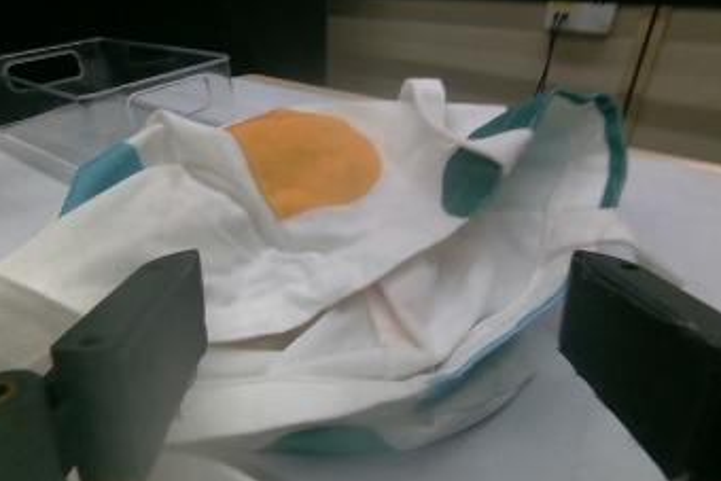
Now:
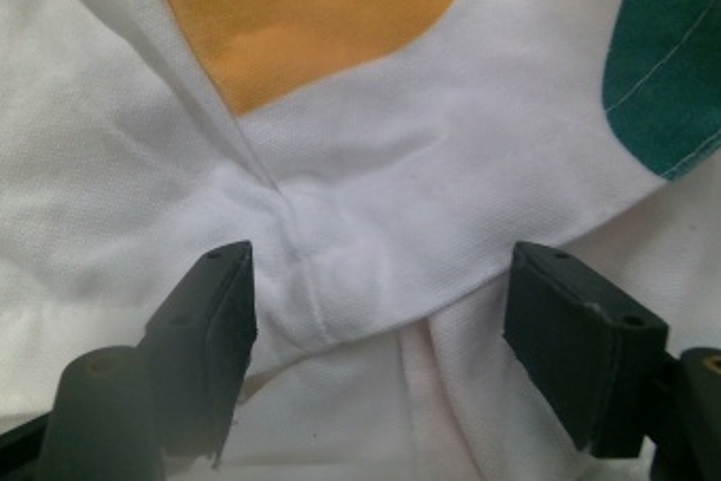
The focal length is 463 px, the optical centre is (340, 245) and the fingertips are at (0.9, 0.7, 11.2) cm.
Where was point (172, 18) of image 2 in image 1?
[253, 180]
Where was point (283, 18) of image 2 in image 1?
[299, 186]
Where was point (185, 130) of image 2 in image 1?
[250, 232]
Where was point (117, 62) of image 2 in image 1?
[221, 200]
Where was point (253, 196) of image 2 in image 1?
[287, 257]
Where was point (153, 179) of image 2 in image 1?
[233, 252]
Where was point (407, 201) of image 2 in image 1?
[364, 244]
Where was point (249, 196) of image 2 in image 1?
[285, 258]
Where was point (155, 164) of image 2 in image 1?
[235, 246]
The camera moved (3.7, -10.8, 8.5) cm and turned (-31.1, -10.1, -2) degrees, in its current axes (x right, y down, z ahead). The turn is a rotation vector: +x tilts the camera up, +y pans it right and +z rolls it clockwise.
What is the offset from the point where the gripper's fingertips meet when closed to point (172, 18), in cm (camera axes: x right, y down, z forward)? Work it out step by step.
Same point in image 1: (253, 180)
Lens distortion: small
With the camera's turn undone = (253, 180) rotated by (31.1, 10.1, 2) degrees = (334, -129)
Disparity in x = 334 − 172 = 162 px
Pixels from centre = 334 − 340 = -6 px
Depth = (focal length × move right − pixels from centre × move ahead) ÷ disparity = (463 × 3.7 − (-6) × 8.5) ÷ 162 = (1713.1 − (-51)) ÷ 162 = 1764.1 ÷ 162 = 10.9 cm
Right of the camera = (x − centre x) × depth ÷ focal length = (172 − 340) × 10.9 ÷ 463 = -4.0 cm
Down from the camera = (y − centre y) × depth ÷ focal length = (18 − 245) × 10.9 ÷ 463 = -5.3 cm
From the fingertips = (right, down, depth) − fingertips = (-4.0, -5.3, 10.9) − (0.9, 0.7, 11.2) = (-4.9, -6.0, -0.3) cm
Between the fingers? no
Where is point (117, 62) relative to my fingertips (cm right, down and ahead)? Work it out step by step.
Same point in image 1: (221, 200)
Lens distortion: small
With the camera's turn undone = (221, 200) rotated by (31.1, 10.1, 2) degrees = (296, -97)
Disparity in x = 296 − 117 = 179 px
Pixels from centre = 296 − 340 = -44 px
Depth = (focal length × move right − pixels from centre × move ahead) ÷ disparity = (463 × 3.7 − (-44) × 8.5) ÷ 179 = (1713.1 − (-374)) ÷ 179 = 2087.1 ÷ 179 = 11.7 cm
Right of the camera = (x − centre x) × depth ÷ focal length = (117 − 340) × 11.7 ÷ 463 = -5.6 cm
Down from the camera = (y − centre y) × depth ÷ focal length = (62 − 245) × 11.7 ÷ 463 = -4.6 cm
From the fingertips = (right, down, depth) − fingertips = (-5.6, -4.6, 11.7) − (0.9, 0.7, 11.2) = (-6.5, -5.3, 0.5) cm
Between the fingers? no
